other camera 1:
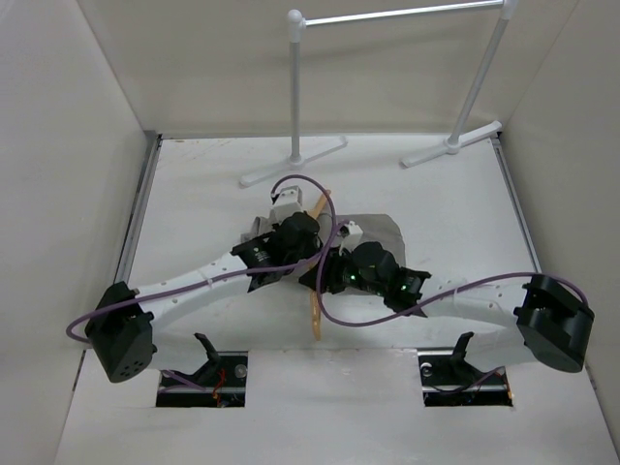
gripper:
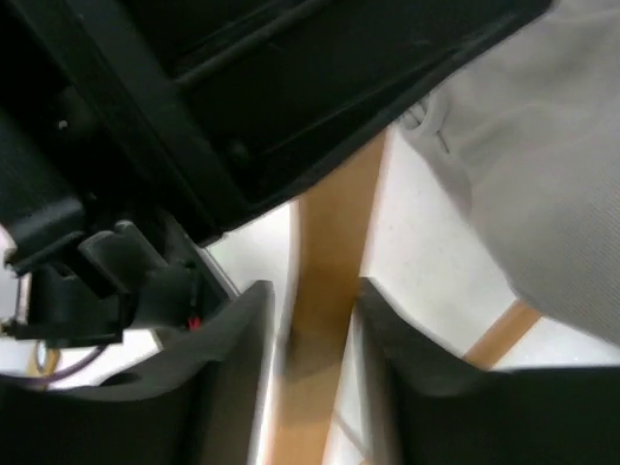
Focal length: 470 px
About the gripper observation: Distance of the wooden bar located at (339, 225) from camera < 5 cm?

No.

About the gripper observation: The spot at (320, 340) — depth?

12.7 cm.

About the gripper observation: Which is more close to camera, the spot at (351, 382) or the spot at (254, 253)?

The spot at (351, 382).

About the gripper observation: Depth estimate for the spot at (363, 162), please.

11.0 cm.

